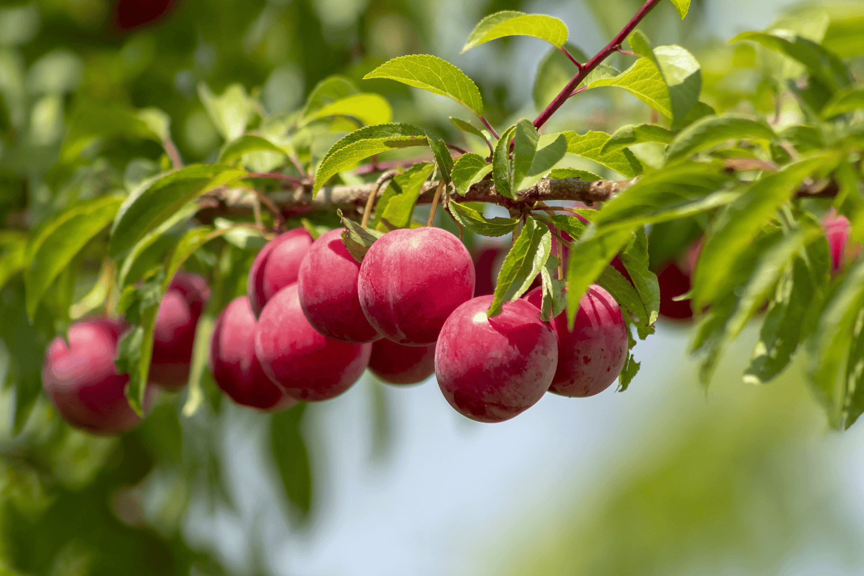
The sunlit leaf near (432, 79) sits 14.5 inches from the camera.
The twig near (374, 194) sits 15.7 inches from the camera.
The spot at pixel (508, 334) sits 13.3 inches from the camera.
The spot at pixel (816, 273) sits 13.9 inches from the camera.
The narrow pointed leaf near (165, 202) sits 16.5 inches from the camera.
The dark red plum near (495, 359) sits 13.3 inches from the camera.
